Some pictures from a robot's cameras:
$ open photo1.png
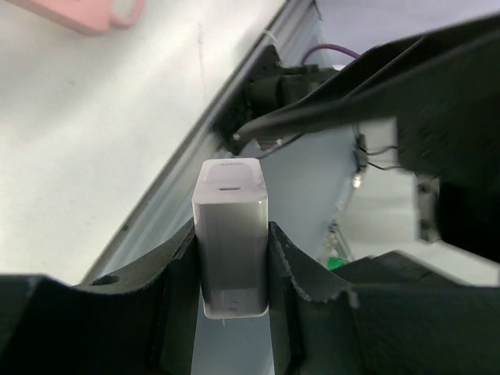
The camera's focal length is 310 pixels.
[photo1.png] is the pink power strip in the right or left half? left
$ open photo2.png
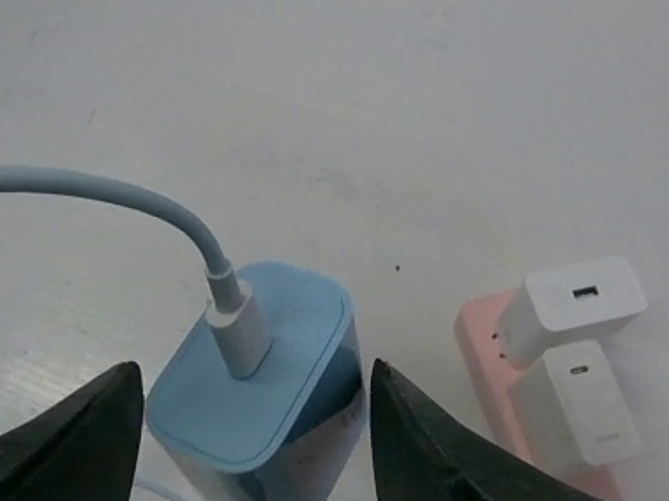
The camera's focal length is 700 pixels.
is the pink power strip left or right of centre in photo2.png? right
